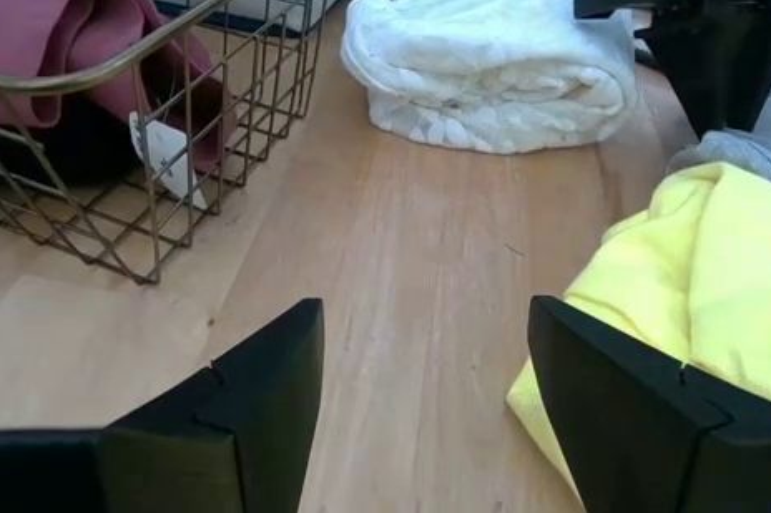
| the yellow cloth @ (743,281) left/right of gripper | Right. |
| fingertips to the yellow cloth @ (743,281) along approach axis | 3 in. |
